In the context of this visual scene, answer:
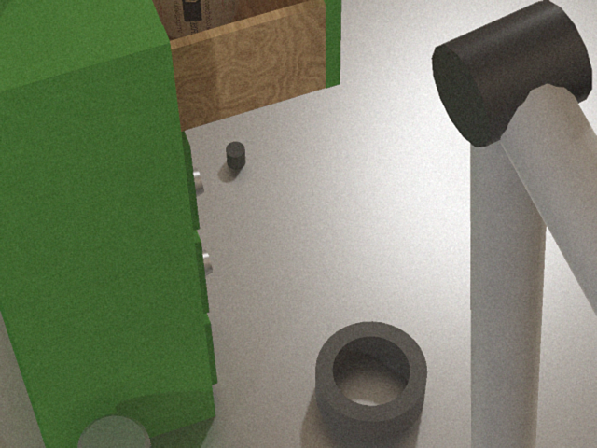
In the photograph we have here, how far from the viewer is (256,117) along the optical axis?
1869 mm

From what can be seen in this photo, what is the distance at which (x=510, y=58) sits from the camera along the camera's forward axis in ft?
3.498

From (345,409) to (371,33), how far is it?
0.504m

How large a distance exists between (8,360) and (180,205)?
0.448m

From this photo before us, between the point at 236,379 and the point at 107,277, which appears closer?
the point at 107,277

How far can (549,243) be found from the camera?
177.8cm

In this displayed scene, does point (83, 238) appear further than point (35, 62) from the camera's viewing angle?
Yes

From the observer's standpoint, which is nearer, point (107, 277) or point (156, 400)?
point (107, 277)

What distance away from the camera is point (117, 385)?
61.05 inches

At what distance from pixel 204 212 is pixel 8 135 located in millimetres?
624

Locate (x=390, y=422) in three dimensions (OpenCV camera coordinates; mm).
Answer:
(89, 192, 1625)

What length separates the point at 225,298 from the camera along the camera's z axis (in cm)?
174.7

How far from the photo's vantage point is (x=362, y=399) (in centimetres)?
168.3

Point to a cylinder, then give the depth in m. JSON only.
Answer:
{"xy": [235, 155], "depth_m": 1.813}

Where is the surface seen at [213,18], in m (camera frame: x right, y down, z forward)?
(-0.068, -0.163, 1.329)

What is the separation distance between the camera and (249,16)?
1363 mm

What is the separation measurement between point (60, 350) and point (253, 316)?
31.8 cm

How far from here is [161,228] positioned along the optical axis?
53.49 inches
